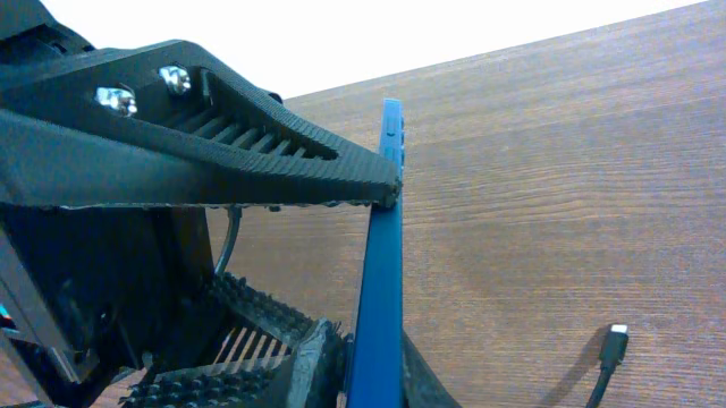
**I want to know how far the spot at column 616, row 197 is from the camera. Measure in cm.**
Around 26.9 centimeters.

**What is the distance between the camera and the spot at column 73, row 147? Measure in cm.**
Roughly 6.3 centimeters from the viewpoint.

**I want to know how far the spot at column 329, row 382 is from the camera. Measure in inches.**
Close to 2.9 inches.

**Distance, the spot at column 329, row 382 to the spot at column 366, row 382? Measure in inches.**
Around 0.5 inches, point to point.

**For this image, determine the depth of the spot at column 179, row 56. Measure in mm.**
About 91 millimeters.

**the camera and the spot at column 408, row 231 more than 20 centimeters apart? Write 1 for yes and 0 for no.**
1

